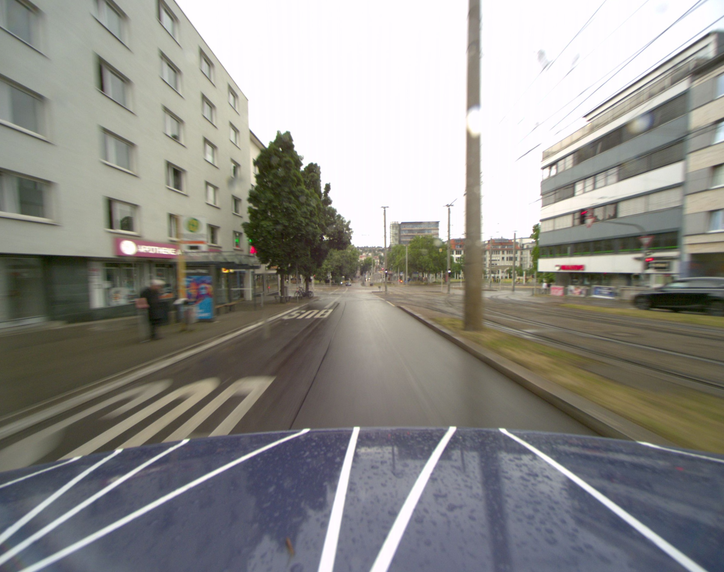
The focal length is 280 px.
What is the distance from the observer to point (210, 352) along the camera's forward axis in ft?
23.6

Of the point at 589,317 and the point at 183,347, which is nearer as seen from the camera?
the point at 183,347

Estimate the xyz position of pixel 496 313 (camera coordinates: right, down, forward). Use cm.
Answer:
(651, 133, 1392)

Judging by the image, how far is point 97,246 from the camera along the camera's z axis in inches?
417

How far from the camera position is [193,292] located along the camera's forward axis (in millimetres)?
10244

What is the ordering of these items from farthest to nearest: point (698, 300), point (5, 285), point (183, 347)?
point (698, 300) > point (5, 285) > point (183, 347)

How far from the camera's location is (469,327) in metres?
7.57

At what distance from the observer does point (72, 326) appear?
10.1 metres

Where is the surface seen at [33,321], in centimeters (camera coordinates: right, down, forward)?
(-1069, 117, 904)

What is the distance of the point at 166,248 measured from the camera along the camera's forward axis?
14.0 m

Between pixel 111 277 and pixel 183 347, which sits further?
pixel 111 277

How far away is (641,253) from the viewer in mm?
22837

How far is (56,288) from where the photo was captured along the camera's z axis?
9.56m

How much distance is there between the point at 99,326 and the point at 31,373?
6805 millimetres

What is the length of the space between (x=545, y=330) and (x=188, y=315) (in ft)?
36.1

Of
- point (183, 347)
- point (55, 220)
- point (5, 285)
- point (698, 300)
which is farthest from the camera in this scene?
point (698, 300)

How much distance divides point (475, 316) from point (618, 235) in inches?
1031

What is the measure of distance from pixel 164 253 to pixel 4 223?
19.5ft

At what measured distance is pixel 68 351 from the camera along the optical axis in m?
6.81

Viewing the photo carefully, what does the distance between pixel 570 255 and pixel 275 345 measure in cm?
3353

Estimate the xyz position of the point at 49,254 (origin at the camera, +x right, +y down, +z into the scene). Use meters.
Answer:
(-10.11, -1.01, 8.99)

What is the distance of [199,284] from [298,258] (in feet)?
33.5
